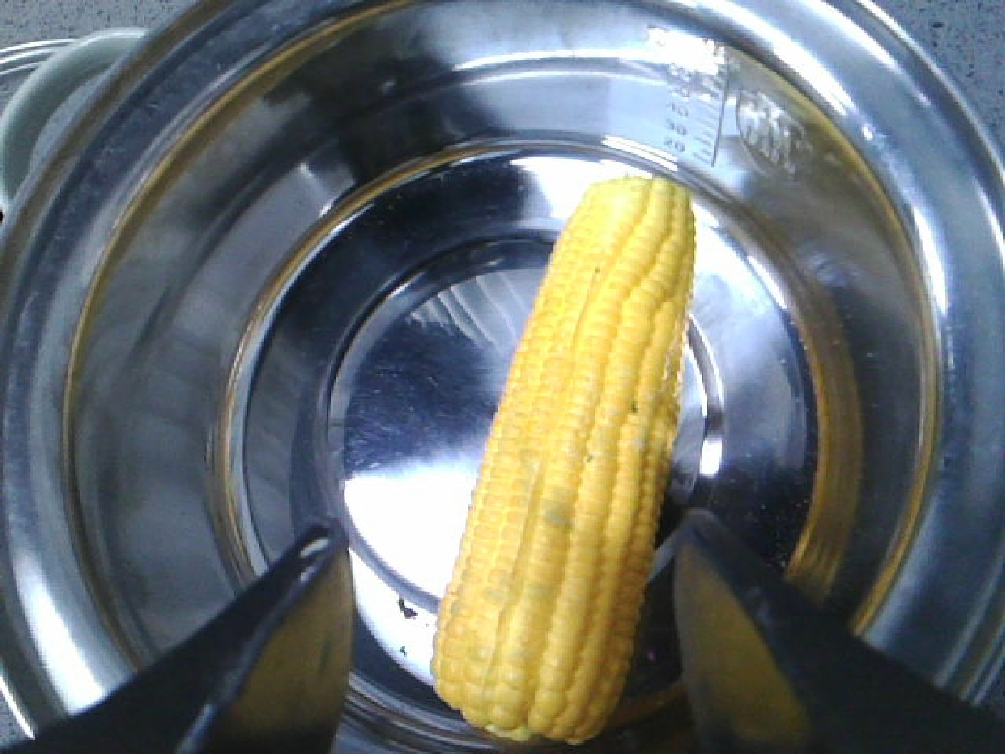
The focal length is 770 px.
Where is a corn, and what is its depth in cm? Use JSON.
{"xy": [542, 603], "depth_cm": 18.1}
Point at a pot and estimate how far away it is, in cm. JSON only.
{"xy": [274, 259], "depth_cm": 25.1}
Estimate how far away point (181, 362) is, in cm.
23.0
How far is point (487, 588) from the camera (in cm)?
18.5
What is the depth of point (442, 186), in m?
0.261
